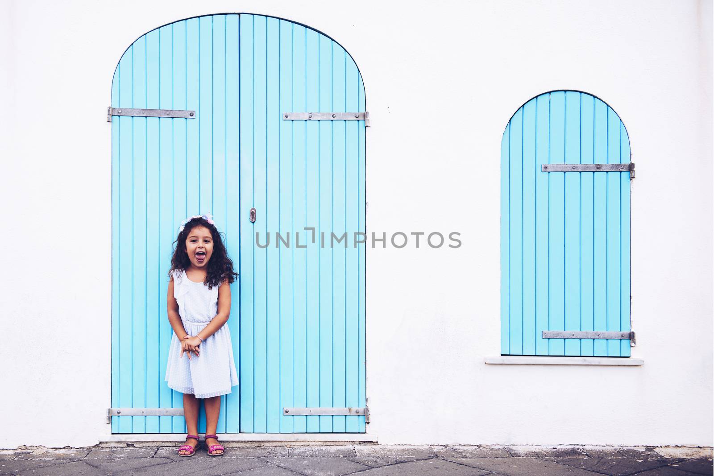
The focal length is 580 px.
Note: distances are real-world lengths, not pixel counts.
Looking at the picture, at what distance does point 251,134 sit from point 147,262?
4.05 feet

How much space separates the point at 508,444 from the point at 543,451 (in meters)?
0.26

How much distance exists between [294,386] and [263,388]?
24 centimetres

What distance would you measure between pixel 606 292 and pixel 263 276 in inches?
102

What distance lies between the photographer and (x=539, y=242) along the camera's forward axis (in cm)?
443

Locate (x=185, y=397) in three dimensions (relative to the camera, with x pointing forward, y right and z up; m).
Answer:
(4.20, -1.23, -1.15)

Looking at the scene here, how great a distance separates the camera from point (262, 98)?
4395 mm

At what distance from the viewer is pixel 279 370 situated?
14.4 ft

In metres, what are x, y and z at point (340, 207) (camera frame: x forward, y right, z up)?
(4.41, -0.12, 0.23)

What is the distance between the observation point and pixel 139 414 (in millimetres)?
4336

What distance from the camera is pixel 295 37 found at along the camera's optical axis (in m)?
4.41

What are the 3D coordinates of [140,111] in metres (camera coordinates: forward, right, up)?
(4.35, -1.61, 0.94)

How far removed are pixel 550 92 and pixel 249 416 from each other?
3.33 metres

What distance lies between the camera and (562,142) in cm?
443

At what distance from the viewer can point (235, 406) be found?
438cm

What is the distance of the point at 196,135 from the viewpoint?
4367 mm

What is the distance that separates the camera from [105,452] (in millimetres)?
4207

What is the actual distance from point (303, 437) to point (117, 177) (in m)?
2.39
